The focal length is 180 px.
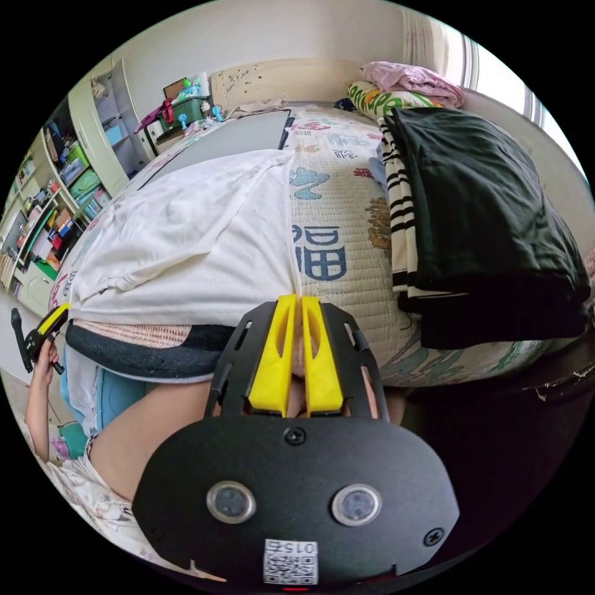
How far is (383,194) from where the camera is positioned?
1.153ft

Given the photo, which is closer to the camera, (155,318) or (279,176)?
(155,318)

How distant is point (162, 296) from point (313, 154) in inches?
23.63

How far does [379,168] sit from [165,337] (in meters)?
0.595

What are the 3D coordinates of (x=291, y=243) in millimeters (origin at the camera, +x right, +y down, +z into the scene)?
(-8, -102, 289)

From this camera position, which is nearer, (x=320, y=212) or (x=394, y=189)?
(x=394, y=189)

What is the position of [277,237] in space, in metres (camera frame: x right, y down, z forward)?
(-0.030, -0.111, 0.283)

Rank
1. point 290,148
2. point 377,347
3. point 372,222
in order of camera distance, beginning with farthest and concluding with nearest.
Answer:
1. point 290,148
2. point 372,222
3. point 377,347

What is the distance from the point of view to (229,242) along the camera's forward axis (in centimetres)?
27.7

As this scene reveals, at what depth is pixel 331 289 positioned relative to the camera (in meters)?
0.253

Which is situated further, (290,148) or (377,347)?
(290,148)

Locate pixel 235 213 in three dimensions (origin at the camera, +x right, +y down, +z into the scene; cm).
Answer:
(-11.7, -17.4, 30.4)

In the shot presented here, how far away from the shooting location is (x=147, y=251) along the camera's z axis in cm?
27.9

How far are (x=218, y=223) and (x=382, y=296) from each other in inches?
12.39

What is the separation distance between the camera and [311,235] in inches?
11.78

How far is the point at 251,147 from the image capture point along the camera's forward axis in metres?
0.486

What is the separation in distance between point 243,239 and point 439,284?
28.9 cm

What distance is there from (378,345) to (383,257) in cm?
14.9

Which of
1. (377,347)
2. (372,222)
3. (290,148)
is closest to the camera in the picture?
(377,347)

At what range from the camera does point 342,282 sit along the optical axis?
0.844 ft

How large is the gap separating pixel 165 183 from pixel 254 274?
0.499 metres

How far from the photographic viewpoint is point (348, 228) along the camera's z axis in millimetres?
304

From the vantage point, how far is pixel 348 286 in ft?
0.834
